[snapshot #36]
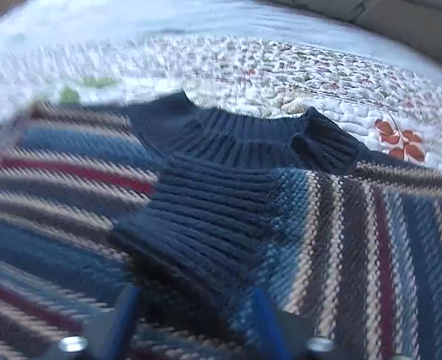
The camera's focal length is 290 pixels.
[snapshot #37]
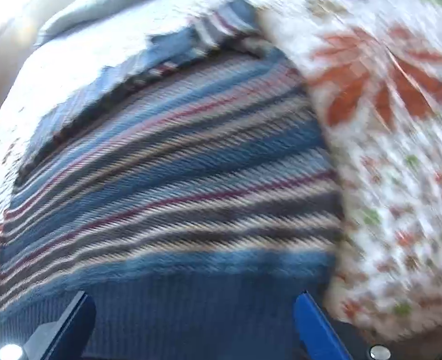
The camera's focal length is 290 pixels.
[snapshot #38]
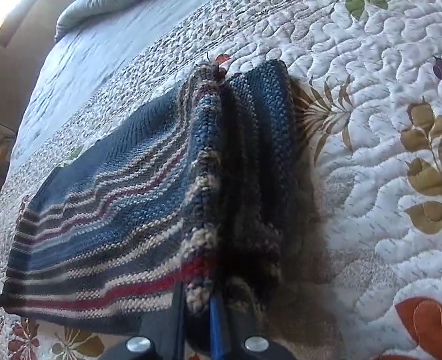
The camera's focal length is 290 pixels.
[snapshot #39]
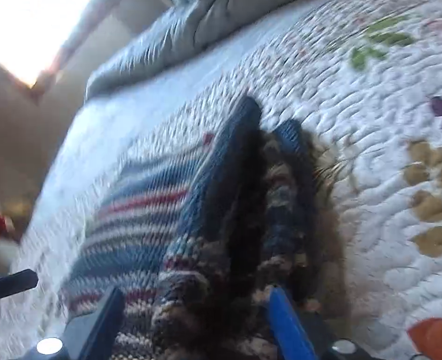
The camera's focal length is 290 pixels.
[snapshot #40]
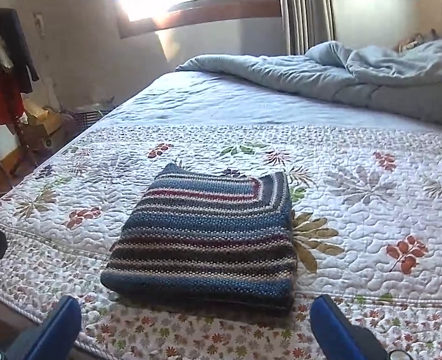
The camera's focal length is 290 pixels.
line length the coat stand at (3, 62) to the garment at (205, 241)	221.1 cm
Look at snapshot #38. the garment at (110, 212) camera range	29.4 cm
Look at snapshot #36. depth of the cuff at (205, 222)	14.3 cm
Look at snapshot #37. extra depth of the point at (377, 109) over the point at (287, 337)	5.5 cm
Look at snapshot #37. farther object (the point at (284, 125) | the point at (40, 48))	the point at (40, 48)
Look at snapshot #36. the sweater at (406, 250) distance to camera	13.7 cm
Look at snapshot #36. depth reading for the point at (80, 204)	15.2 cm
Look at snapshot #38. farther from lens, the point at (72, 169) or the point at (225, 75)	the point at (72, 169)
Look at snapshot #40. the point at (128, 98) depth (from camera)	253.8 cm
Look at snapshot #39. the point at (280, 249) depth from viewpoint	15.0 cm
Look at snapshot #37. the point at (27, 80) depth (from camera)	108.1 cm
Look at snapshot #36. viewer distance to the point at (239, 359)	10.5 cm
